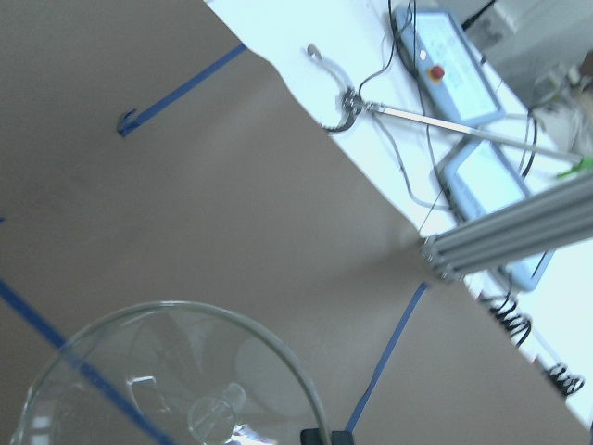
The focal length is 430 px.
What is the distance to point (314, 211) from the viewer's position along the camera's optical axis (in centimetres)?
53.5

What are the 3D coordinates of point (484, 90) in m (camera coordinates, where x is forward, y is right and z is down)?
(0.965, 0.419, -0.302)

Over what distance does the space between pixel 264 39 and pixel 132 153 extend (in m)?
0.388

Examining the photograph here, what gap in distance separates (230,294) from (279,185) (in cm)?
14.8

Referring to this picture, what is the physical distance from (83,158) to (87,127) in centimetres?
3.5

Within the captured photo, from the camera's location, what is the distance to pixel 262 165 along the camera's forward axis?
519 millimetres

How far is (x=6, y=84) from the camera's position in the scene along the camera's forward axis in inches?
15.95

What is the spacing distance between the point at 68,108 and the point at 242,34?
367mm

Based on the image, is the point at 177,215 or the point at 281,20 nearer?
the point at 177,215

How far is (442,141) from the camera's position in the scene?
88.2 centimetres

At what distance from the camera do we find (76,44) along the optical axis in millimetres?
453

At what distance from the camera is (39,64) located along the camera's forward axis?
0.427 m

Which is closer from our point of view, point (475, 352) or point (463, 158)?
point (475, 352)

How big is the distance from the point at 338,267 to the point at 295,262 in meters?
0.061

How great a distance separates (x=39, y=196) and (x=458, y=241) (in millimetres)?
470

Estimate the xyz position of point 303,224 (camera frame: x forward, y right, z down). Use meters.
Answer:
(0.522, 0.008, 0.000)

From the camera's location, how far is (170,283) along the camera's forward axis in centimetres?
42.1

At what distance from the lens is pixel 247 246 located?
0.475m

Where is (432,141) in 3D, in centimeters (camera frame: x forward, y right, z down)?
(86.6, 27.2, -16.8)

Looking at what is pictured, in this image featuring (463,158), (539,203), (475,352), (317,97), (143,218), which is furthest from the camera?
(463,158)

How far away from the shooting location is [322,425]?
174 mm

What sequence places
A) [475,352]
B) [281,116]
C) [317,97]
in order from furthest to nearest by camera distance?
[317,97] > [475,352] > [281,116]

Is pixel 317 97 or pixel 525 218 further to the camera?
pixel 317 97
